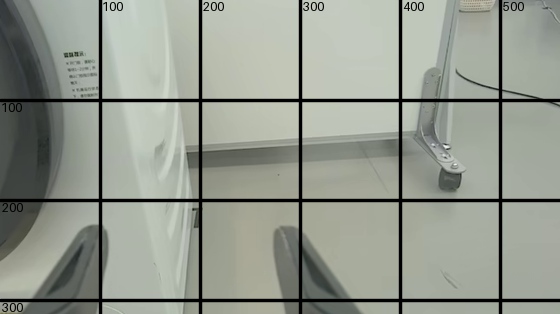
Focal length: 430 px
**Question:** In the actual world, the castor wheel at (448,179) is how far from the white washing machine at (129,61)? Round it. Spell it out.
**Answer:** Seventy-five centimetres

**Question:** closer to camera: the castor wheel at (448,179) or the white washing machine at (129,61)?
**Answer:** The white washing machine

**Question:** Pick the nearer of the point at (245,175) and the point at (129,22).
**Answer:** The point at (129,22)

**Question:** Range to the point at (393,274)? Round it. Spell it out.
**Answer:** Seventy-five centimetres

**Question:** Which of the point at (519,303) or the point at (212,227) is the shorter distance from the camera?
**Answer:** The point at (519,303)

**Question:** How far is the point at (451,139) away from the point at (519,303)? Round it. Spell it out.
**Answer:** Fifty-nine centimetres

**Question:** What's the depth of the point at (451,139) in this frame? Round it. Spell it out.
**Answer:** One hundred twenty-two centimetres

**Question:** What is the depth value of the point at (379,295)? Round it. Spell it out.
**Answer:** Seventy centimetres

